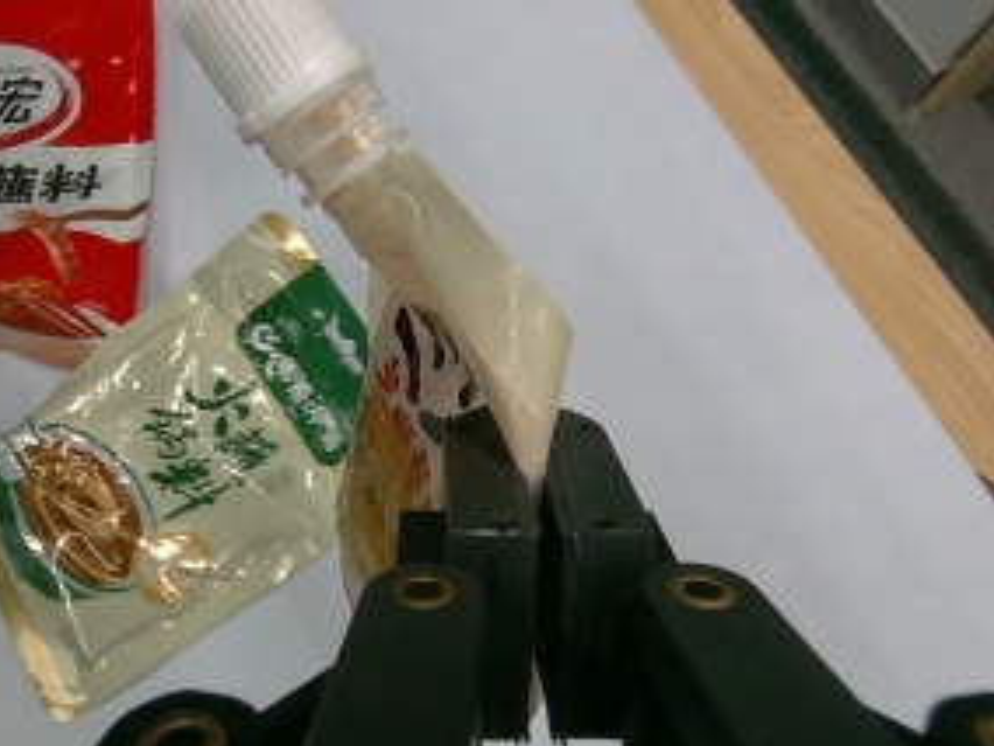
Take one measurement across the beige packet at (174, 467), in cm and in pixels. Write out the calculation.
Real span ~ 12.1 cm
Endpoints: (98, 345), (256, 597)
Span in pixels = sqrt((256 - 98)**2 + (597 - 345)**2) = 297 px
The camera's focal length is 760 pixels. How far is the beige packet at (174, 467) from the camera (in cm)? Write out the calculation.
Distance = focal length * real span / span in pixels = 760 * 12.1 / 297 = 31.0 cm
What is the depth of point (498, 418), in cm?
9.2
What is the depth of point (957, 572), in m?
0.35
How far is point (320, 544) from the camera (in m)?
0.31
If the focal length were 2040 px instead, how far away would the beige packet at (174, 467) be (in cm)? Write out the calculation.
Distance = focal length * real span / span in pixels = 2040 * 12.1 / 297 = 83.1 cm
